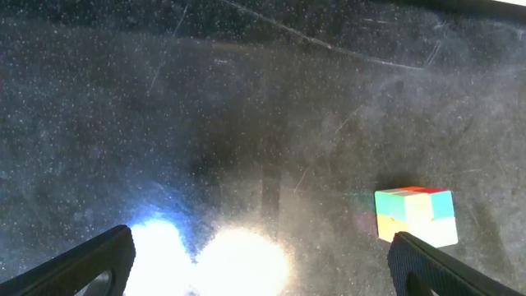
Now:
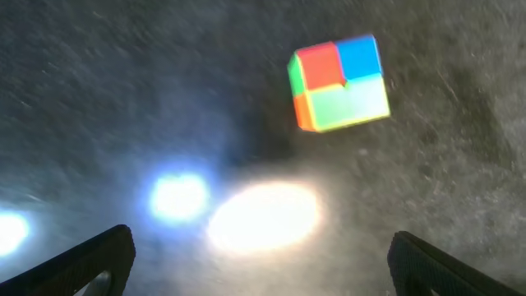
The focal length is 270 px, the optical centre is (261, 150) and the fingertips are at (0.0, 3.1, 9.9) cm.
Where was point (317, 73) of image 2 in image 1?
[415, 210]
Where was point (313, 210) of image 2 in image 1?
out of view
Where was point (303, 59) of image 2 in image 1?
[406, 198]
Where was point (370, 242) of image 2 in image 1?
out of view
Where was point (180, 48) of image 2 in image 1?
[302, 168]
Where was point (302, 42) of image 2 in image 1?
[385, 173]
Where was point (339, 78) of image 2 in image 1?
[430, 216]
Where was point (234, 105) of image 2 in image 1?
[335, 214]
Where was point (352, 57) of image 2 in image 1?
[437, 202]
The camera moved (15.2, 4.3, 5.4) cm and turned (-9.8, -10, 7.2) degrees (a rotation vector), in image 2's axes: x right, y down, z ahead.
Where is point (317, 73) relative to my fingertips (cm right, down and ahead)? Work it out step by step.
Same point in image 1: (415, 210)
Lens distortion: small
Corrected for the turn = (415, 210) rotated by (9.8, 10, -7.2) degrees = (486, 143)
Shift in x = 486 - 317 = 169 px
Pixels from centre = 486 - 261 = 225 px
Depth = (focal length * move right - pixels from centre * move ahead) / shift = (270 * 15.2 - 225 * 5.4) / 169 = (4104 - 1215) / 169 = 2889 / 169 = 17.1 cm
Right of the camera = (x - centre x) * depth / focal length = (317 - 261) * 17.1 / 270 = 3.5 cm
Down from the camera = (y - centre y) * depth / focal length = (73 - 150) * 17.1 / 270 = -4.9 cm
Offset = (right, down, depth) - fingertips = (3.5, -4.9, 17.1) - (0.0, 3.1, 9.9) = (3.5, -8.0, 7.2) cm
Between the fingers? no
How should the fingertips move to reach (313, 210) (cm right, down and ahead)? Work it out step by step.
Same point in image 1: out of view, so can't triangulate
Depth: about 22.4 cm
Right of the camera = (x - centre x) * depth / focal length = (313 - 261) * 22.4 / 270 = 4.3 cm
Down from the camera = (y - centre y) * depth / focal length = (210 - 150) * 22.4 / 270 = 5.0 cm
Offset = (right, down, depth) - fingertips = (4.3, 5.0, 22.4) - (0.0, 3.1, 9.9) = (4.3, 1.9, 12.5) cm
Between the fingers? no
